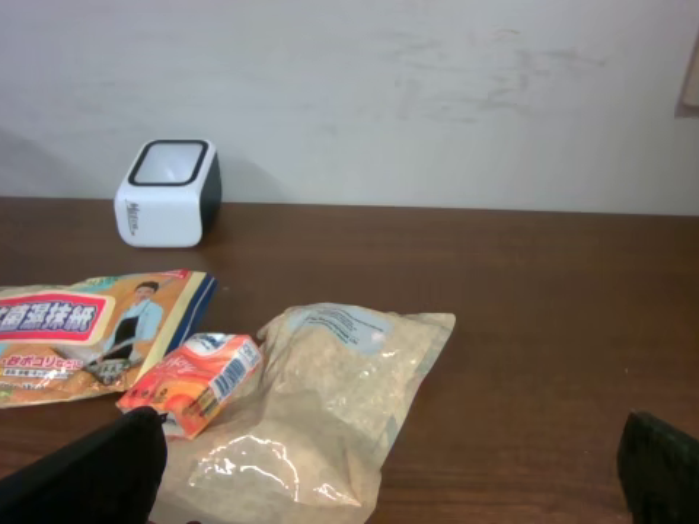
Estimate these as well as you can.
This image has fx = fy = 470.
Give me the fingertip distance to the bag near (34, 344). Round it. Answer: 34 cm
